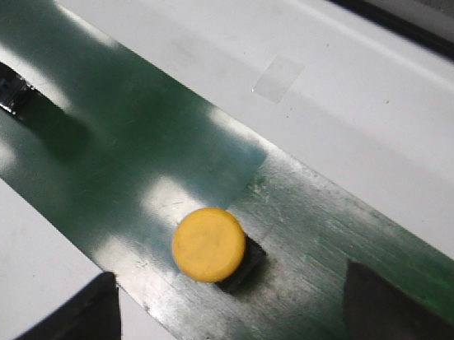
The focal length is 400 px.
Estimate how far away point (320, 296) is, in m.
0.254
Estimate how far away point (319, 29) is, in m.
0.392
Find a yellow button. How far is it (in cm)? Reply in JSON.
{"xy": [209, 236], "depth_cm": 21.2}
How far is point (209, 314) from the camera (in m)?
0.263
